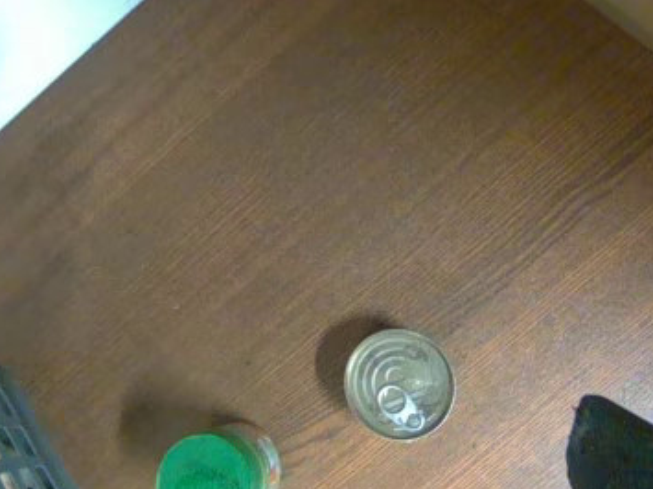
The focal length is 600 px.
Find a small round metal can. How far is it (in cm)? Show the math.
Pixel: (400, 377)
Edge pixels: (360, 344), (439, 423)
Size in pixels = sqrt((439 - 360)**2 + (423 - 344)**2) = 112 px
Real size ~ 7.4 cm
Depth = focal length * real size / size in pixels = 600 * 7.4 / 112 = 39.6 cm
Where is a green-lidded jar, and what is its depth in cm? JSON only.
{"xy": [219, 477], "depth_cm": 37.9}
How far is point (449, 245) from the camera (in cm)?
46.1
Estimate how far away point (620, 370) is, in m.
0.41
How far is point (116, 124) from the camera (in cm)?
56.0
